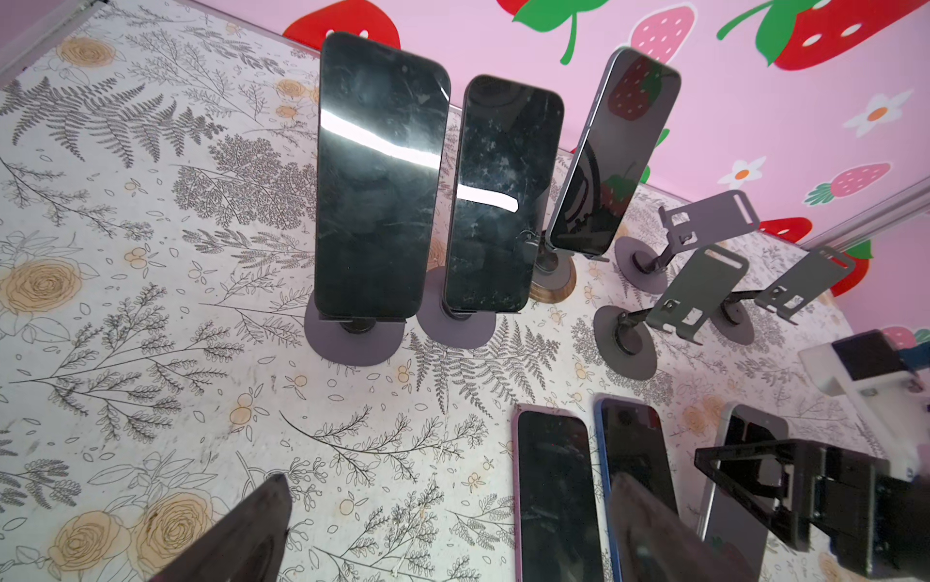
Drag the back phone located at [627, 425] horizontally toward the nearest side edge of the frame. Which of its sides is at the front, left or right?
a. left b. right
b. right
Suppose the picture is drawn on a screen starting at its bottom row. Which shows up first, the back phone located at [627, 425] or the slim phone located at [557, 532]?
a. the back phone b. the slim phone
b. the slim phone
